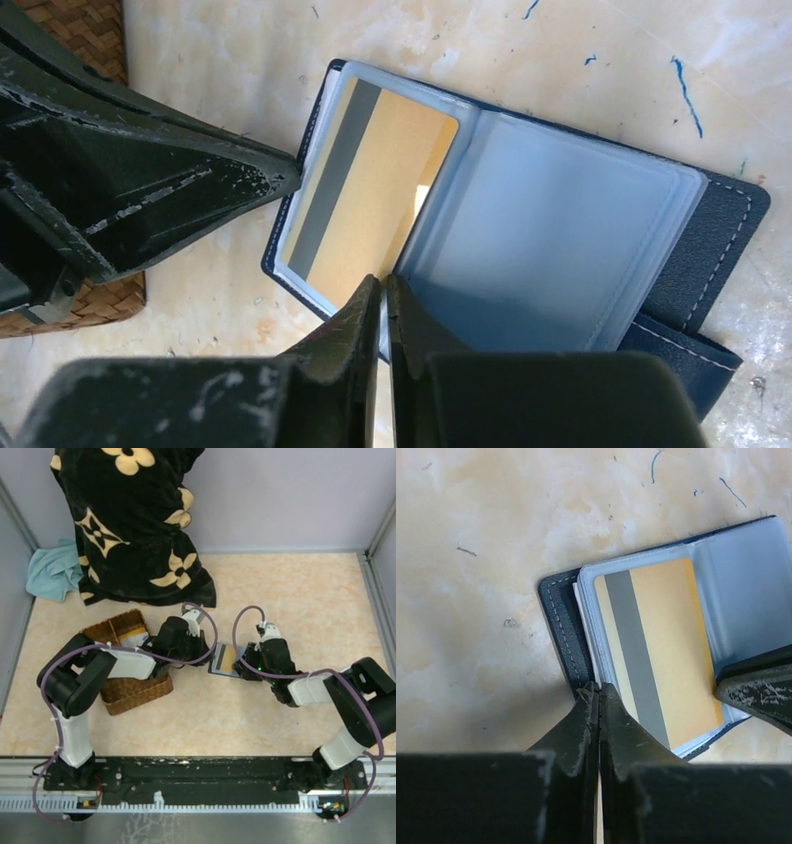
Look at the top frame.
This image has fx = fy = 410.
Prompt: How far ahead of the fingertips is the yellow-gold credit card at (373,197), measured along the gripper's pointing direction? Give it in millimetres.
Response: The yellow-gold credit card at (373,197): 27 millimetres.

